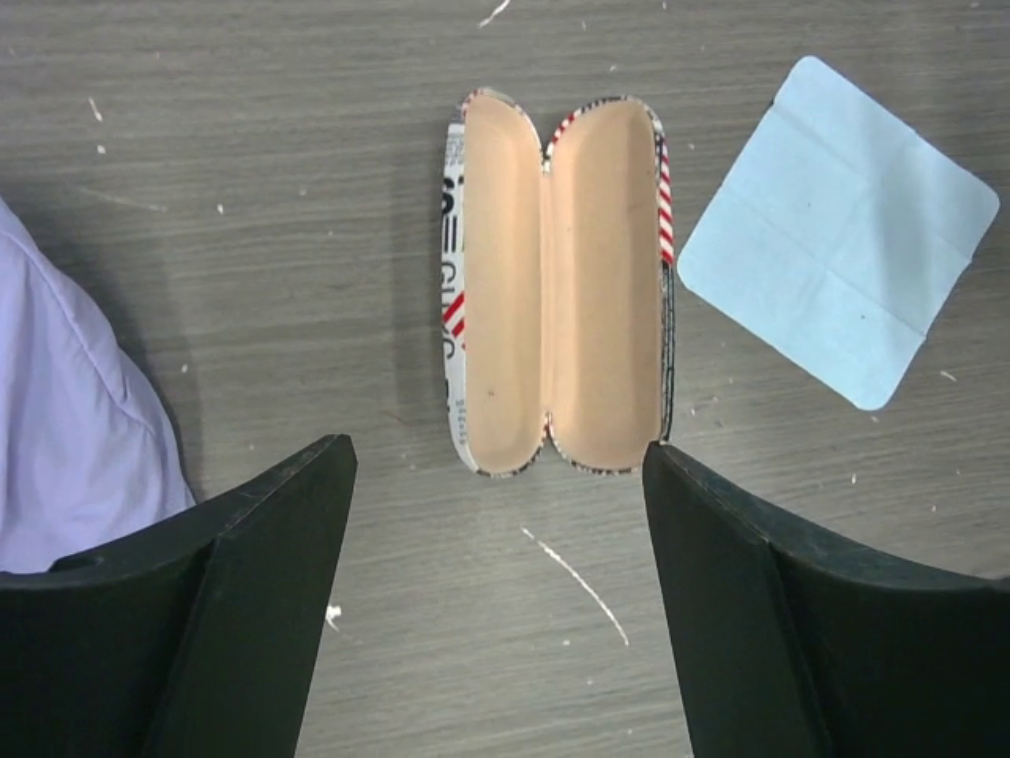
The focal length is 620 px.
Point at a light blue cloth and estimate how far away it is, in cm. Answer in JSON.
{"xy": [837, 237], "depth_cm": 31.6}
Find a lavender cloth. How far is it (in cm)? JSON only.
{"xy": [89, 454], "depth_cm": 22.7}
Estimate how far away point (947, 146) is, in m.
0.33
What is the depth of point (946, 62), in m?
0.32
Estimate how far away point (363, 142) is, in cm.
28.4
